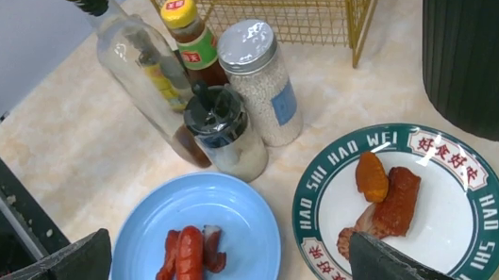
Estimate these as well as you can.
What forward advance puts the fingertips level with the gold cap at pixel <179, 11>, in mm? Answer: 277
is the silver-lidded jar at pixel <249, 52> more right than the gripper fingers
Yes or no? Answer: yes
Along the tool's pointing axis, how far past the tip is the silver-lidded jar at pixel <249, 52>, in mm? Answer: 255
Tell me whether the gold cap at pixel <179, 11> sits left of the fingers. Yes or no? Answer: yes
